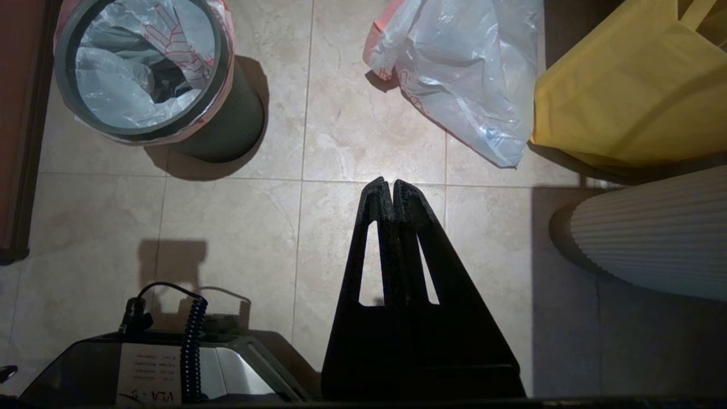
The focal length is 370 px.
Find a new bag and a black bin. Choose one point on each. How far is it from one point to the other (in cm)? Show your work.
New bag: at (471, 73), depth ≈ 64.4 cm
Black bin: at (239, 124), depth ≈ 69.3 cm
Offset across the image ≈ 43.3 cm
Depth offset = 69.3 - 64.4 = 4.9 cm
Total distance = √(offset across the image² + depth offset²) = √(43.3² + 4.9²) = 43.6 cm
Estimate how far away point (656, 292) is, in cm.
71.2
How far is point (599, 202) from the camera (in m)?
0.595
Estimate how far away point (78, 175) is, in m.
0.817
